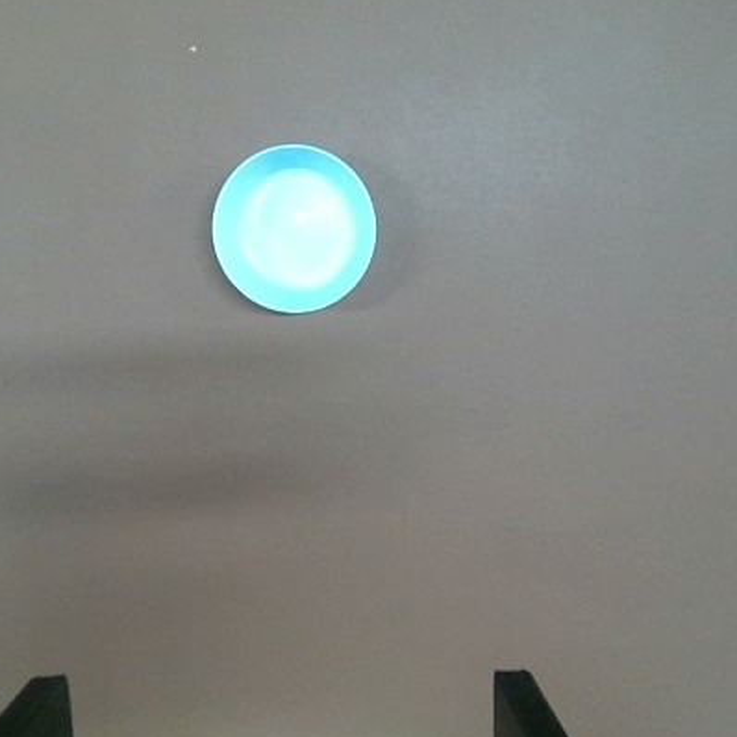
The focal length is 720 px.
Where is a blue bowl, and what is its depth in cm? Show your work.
Position in the image: (295, 212)
Endpoints: (294, 145), (294, 312)
Apparent size = 312 − 145 = 167 px
Actual size ≈ 12.4 cm
Depth = focal length × actual size ÷ apparent size = 720 × 12.4 ÷ 167 = 53.5 cm
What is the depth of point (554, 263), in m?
0.571
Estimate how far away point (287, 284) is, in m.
0.575
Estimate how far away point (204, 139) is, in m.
0.552
